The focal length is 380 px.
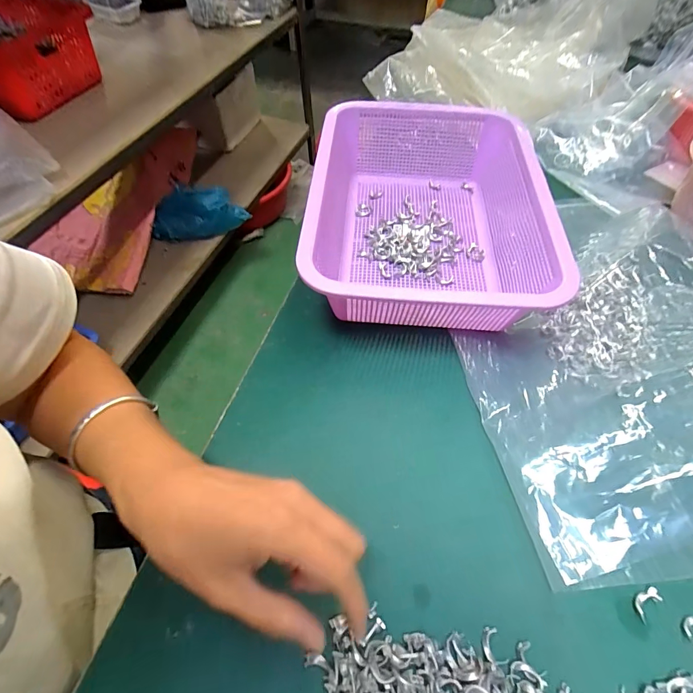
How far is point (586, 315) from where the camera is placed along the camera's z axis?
351mm

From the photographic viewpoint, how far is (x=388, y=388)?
1.097ft

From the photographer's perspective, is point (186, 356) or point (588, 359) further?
point (186, 356)

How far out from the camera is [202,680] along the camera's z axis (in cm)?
22.4

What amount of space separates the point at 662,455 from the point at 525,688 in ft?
0.53

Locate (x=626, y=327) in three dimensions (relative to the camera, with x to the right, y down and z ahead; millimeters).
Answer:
(254, -17, 348)

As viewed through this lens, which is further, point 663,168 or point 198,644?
point 663,168

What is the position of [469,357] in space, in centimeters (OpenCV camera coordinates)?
(11.2, 1.0, 35.0)

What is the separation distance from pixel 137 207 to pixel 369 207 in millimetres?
1027

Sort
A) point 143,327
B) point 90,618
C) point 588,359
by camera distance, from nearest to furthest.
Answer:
point 90,618, point 588,359, point 143,327

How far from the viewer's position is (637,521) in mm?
234

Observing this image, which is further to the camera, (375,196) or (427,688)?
(375,196)

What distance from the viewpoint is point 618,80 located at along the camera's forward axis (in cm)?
53.3

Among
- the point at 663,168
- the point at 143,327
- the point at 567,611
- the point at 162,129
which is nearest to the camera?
the point at 567,611

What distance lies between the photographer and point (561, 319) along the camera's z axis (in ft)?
1.18

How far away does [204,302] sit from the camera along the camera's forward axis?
129.0cm

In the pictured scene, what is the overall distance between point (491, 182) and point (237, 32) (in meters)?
1.00

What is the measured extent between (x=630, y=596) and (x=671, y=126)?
1.748ft

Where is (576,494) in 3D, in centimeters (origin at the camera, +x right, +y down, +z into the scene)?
(15.0, 9.7, 25.0)

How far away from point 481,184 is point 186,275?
2.928 ft

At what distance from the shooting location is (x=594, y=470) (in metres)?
0.25

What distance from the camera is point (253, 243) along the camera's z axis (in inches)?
55.85

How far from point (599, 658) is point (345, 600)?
175 mm
